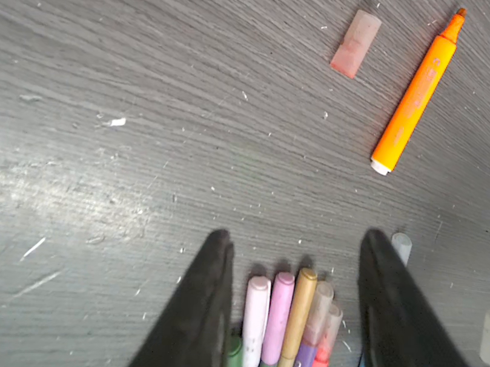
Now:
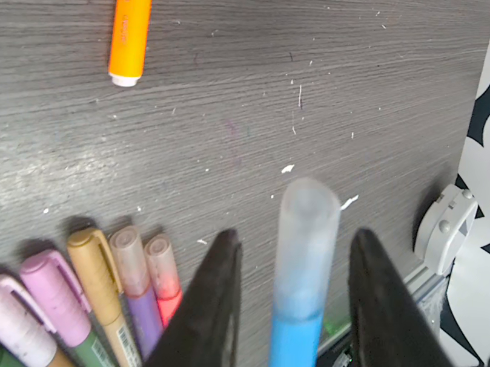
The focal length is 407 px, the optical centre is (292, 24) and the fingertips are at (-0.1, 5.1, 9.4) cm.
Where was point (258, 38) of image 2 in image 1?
[437, 172]
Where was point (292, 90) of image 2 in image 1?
[437, 223]
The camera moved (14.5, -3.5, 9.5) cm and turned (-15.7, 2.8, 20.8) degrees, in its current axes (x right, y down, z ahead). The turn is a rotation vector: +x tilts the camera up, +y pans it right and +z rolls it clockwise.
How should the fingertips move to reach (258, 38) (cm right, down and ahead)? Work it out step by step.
Same point in image 1: (437, 172)
Lens distortion: small
With the camera's turn undone = (437, 172) rotated by (15.7, -2.8, -20.8) degrees = (431, 2)
Parallax in x = 431 - 258 = 173 px
Pixels from centre = 431 - 292 = 139 px
Depth = (focal length * move right - pixels from centre * move ahead) / parallax = (407 * 14.5 - 139 * 9.5) / 173 = (5901.5 - 1320.5) / 173 = 4581 / 173 = 26.5 cm
Right of the camera = (x - centre x) * depth / focal length = (258 - 292) * 26.5 / 407 = -2.2 cm
Down from the camera = (y - centre y) * depth / focal length = (38 - 24) * 26.5 / 407 = 0.9 cm
From the fingertips = (right, down, depth) - fingertips = (-2.2, 0.9, 26.5) - (-0.1, 5.1, 9.4) = (-2.1, -4.2, 17.1) cm
Between the fingers? no
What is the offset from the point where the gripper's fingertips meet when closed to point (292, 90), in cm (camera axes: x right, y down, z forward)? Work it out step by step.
Same point in image 1: (437, 223)
Lens distortion: small
With the camera's turn undone = (437, 223) rotated by (15.7, -2.8, -20.8) degrees = (442, 45)
Parallax in x = 442 - 292 = 150 px
Pixels from centre = 442 - 292 = 150 px
Depth = (focal length * move right - pixels from centre * move ahead) / parallax = (407 * 14.5 - 150 * 9.5) / 150 = (5901.5 - 1425) / 150 = 4476.5 / 150 = 29.8 cm
Right of the camera ~ 0.0 cm
Down from the camera ~ 4.6 cm
From the fingertips = (right, down, depth) - fingertips = (0.0, 4.6, 29.8) - (-0.1, 5.1, 9.4) = (0.1, -0.5, 20.4) cm
Between the fingers? no
